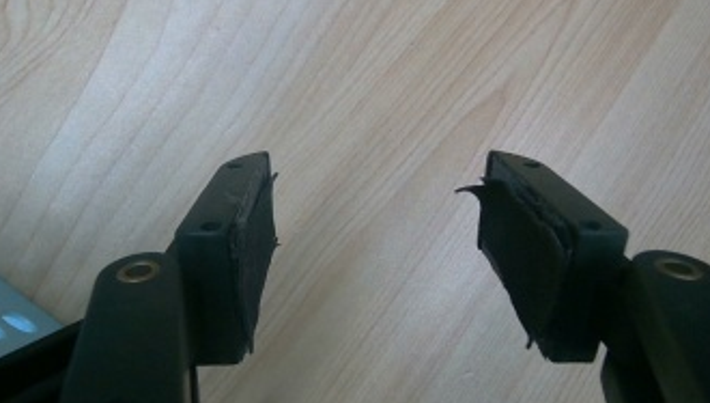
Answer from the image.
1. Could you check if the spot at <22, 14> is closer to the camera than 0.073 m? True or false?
False
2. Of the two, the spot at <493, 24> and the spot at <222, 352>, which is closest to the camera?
The spot at <222, 352>
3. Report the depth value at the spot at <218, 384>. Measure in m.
Approximately 0.155 m
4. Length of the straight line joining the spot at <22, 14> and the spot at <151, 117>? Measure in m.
Approximately 0.059 m
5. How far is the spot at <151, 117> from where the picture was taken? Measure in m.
Approximately 0.163 m
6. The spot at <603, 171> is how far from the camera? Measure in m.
Approximately 0.183 m
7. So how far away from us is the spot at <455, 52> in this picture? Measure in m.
Approximately 0.181 m
